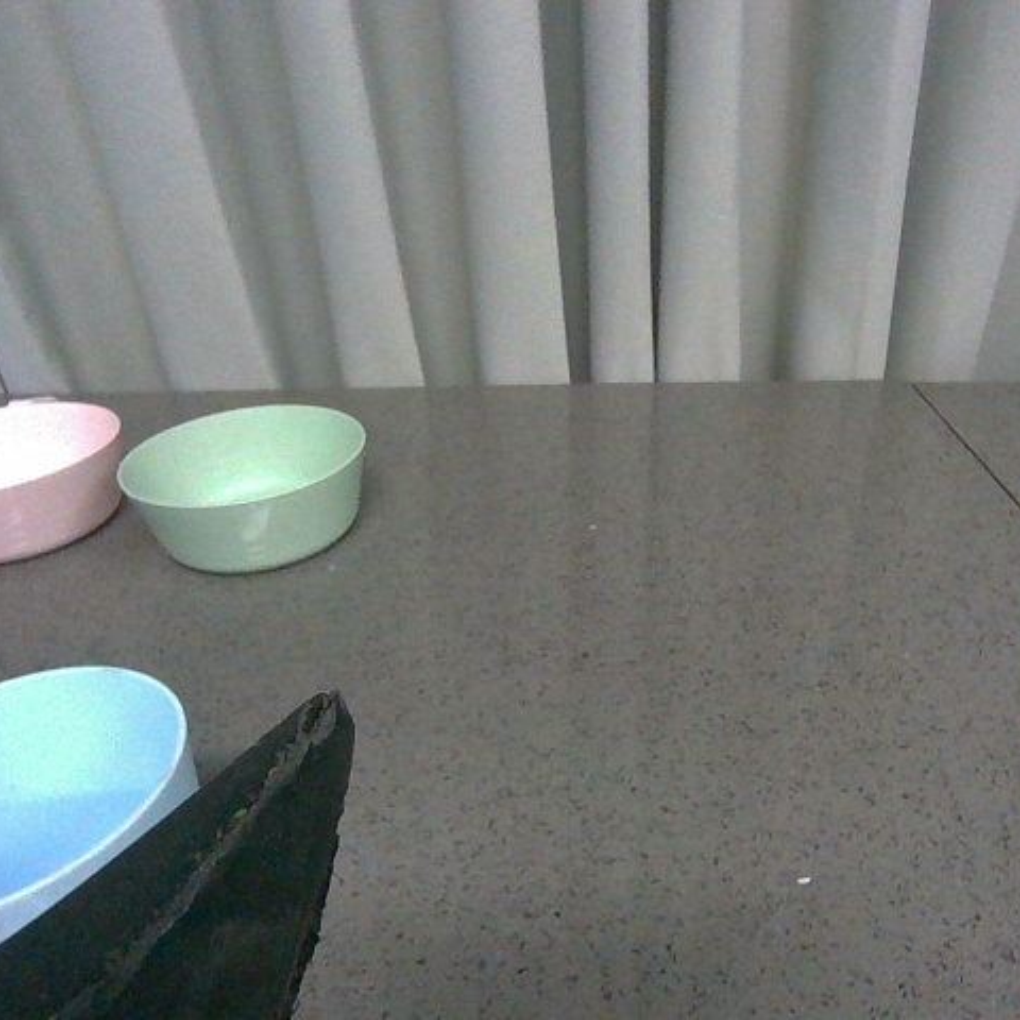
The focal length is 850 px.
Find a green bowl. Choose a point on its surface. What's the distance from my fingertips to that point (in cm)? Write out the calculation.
Where the fingertips would meet: pixel (667, 709), depth ≈ 10.0 cm
Green bowl: pixel (209, 489), depth ≈ 46.2 cm
Ahead = object depth - fingertip depth = 46.2 - 10.0 = 36.2 cm
Right of the fingertips ≈ -22.3 cm
Down from the fingertips ≈ -3.9 cm
Total distance = √(ahead² + right² + down²) = √(36.2² + (-22.3)² + (-3.9)²) = 42.7 cm
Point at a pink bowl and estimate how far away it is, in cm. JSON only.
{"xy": [58, 479], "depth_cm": 40.7}
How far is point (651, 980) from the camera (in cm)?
23.0
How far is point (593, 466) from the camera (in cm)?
51.0
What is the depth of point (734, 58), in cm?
52.6
